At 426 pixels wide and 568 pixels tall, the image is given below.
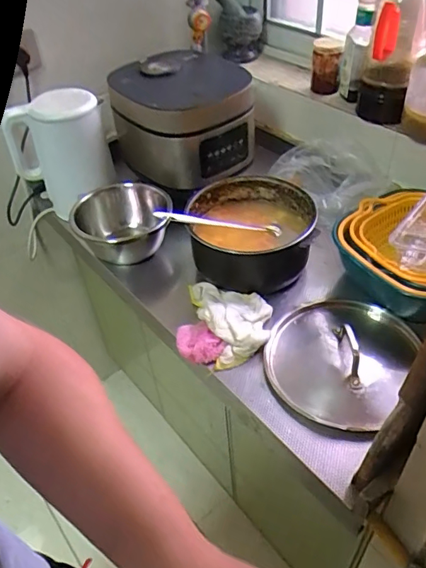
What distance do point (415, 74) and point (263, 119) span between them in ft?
1.300

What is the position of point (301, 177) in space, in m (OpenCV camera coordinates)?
(0.175, -0.211, 0.969)

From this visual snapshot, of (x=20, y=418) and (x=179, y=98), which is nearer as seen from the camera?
(x=20, y=418)

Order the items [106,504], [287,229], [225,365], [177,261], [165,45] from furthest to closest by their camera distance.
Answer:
[165,45] → [177,261] → [287,229] → [225,365] → [106,504]

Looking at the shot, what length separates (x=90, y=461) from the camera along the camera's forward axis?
0.370 metres

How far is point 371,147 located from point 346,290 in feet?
0.938

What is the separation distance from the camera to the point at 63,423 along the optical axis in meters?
0.382

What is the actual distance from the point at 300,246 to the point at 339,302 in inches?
4.67

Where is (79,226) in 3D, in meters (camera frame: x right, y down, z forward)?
(-0.258, -0.110, 0.937)

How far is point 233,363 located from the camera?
75.6 centimetres

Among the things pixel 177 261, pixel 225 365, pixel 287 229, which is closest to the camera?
pixel 225 365

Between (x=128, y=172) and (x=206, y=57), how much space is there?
311mm

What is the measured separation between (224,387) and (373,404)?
0.216 m

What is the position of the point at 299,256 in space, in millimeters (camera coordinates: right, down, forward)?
(145, -45, 815)

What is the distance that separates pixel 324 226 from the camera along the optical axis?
89.1 cm

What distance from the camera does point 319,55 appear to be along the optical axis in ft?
3.377

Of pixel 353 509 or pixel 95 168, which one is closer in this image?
pixel 353 509

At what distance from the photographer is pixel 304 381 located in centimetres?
73.9

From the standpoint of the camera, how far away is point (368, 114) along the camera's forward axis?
99.0 centimetres

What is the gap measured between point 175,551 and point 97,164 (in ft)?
2.665

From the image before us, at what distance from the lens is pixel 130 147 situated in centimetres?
110.3

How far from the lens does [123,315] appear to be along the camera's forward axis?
1381mm

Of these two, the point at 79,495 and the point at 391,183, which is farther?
the point at 391,183
